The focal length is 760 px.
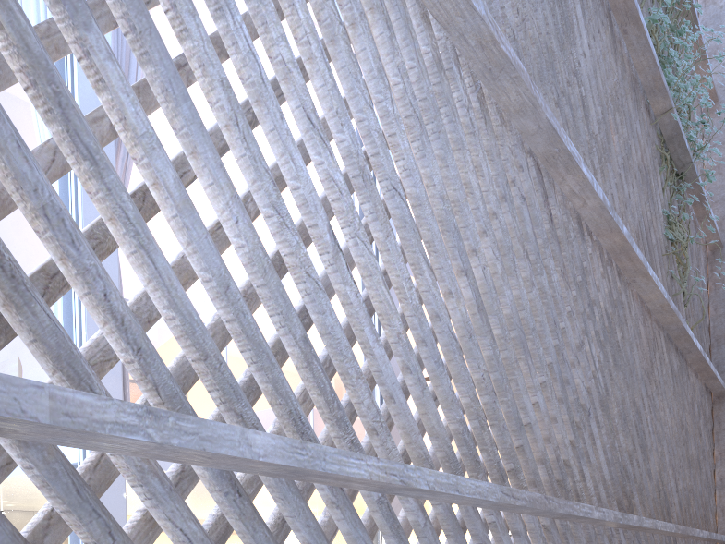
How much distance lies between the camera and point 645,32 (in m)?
2.89

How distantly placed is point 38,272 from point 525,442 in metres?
1.12

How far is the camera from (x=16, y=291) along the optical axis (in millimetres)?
641

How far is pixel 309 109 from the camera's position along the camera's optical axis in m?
1.11

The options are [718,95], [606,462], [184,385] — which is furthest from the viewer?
[718,95]

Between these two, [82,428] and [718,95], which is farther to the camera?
[718,95]

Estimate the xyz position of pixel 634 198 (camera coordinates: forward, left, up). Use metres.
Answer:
(2.95, -0.94, 0.23)

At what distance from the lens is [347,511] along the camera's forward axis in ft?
3.18

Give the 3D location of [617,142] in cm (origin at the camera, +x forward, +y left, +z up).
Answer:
(275, -80, 37)

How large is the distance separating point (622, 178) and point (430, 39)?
4.80ft

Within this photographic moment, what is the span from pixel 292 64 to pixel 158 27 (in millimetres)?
3972

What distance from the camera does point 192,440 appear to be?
64cm

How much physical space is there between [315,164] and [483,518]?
784 mm

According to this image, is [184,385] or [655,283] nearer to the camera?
[184,385]

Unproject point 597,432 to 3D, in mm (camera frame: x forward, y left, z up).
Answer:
(2094, -644, -416)

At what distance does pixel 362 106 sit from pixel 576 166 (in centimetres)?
83

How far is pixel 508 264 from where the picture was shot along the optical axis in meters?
1.71

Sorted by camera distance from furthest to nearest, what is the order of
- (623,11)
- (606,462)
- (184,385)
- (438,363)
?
(623,11), (606,462), (438,363), (184,385)

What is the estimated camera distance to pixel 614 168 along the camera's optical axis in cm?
269

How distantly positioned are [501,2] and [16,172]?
1435mm

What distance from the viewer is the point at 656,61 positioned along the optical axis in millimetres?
3025

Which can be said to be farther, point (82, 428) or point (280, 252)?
point (280, 252)

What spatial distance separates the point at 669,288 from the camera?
3.36m
